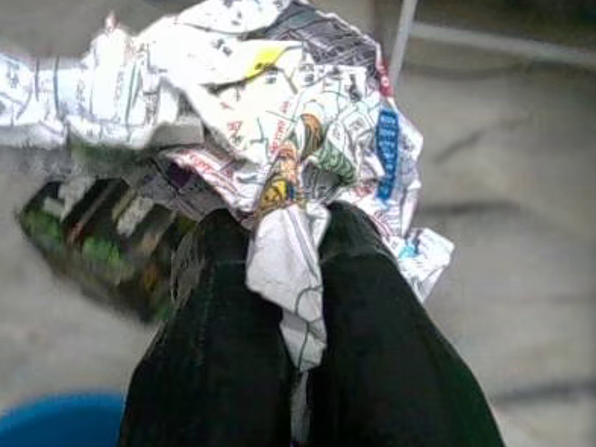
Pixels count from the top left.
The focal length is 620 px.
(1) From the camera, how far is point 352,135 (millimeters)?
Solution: Around 98 millimeters.
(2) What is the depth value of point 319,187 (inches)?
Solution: The camera is 3.6 inches from point 319,187.
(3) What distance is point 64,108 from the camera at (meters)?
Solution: It's 0.077 meters away.
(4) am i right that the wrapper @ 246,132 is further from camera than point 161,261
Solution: nope
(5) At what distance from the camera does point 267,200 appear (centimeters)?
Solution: Point 267,200 sits about 7.8 centimeters away.
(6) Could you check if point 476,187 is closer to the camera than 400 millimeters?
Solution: nope
